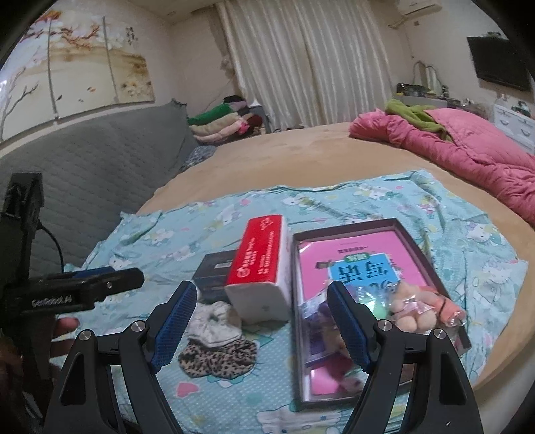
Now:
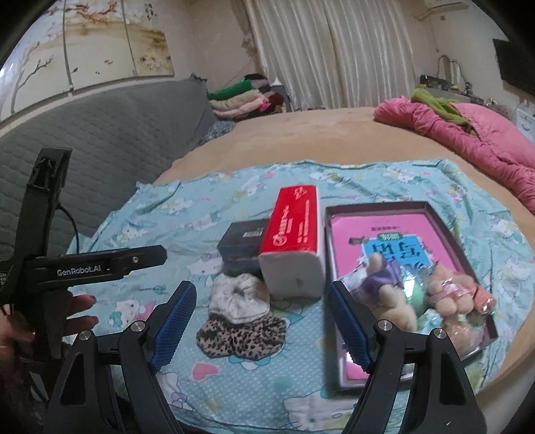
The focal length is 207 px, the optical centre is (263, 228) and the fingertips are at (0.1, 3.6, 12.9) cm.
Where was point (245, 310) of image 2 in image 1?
[218, 335]
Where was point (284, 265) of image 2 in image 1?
[249, 294]
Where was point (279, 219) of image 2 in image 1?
[244, 251]
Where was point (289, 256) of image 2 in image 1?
[252, 287]
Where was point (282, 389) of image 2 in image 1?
[254, 404]
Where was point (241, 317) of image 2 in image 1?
[215, 341]
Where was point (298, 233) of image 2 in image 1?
[260, 265]
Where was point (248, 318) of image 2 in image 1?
[221, 342]
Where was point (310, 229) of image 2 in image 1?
[271, 260]
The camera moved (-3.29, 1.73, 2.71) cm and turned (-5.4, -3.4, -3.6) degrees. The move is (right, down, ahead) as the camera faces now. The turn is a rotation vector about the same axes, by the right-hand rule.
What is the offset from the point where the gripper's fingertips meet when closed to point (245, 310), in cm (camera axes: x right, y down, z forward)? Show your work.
Match in image 1: (218, 335)
Lens distortion: too large to triangulate
Estimated depth: about 24.4 cm
Right of the camera: about -2.3 cm
Down from the camera: about 10.3 cm
Offset = (right, down, depth) - fingertips = (-2.3, 10.3, 24.4) - (0.1, 3.6, 12.9) = (-2.4, 6.7, 11.5) cm
Between the fingers? no
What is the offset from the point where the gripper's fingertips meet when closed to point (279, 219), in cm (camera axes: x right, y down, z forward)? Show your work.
Match in image 1: (244, 251)
Lens distortion: small
With the camera's turn undone = (244, 251) rotated by (5.4, 3.4, 3.6) degrees = (256, 231)
Shift in x = 256 - 279 = -23 px
Pixels from centre = 256 - 263 = -7 px
Depth = (focal length * move right - pixels from centre * move ahead) / shift = (207 * (-3.29) - (-7) * 2.71) / (-23) = (-681.03 - (-18.97)) / (-23) = -662.06 / (-23) = 28.8 cm
Right of the camera = (x - centre x) * depth / focal length = (279 - 263) * 28.8 / 207 = 2.2 cm
Down from the camera = (y - centre y) * depth / focal length = (219 - 228) * 28.8 / 207 = -1.3 cm
Offset = (right, down, depth) - fingertips = (2.2, -1.3, 28.8) - (0.1, 3.6, 12.9) = (2.1, -4.9, 15.9) cm
Between the fingers? no
